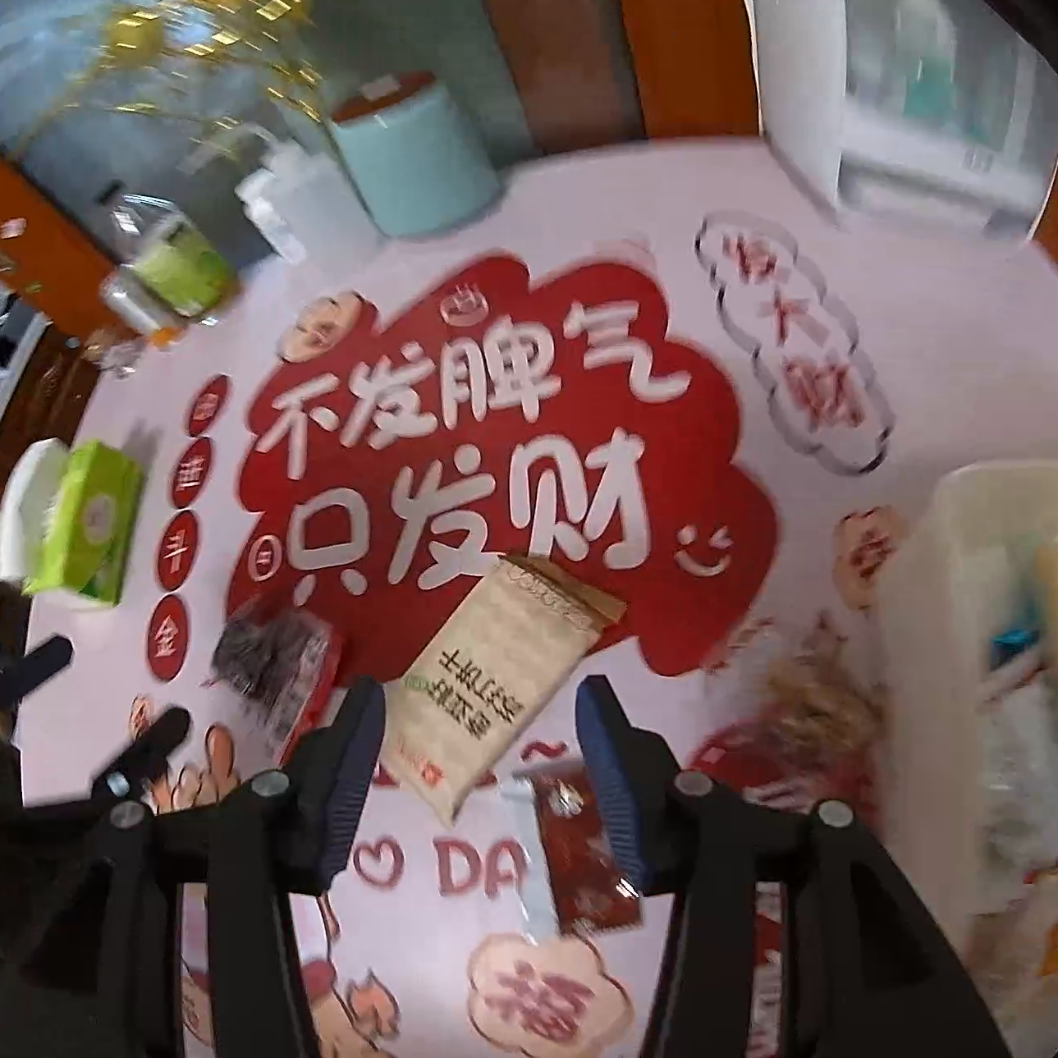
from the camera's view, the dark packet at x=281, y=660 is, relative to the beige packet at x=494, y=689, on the left.
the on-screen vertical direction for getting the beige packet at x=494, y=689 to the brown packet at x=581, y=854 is down
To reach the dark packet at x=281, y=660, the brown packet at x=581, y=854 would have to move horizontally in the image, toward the left.
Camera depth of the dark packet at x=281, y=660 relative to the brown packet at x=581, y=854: farther.
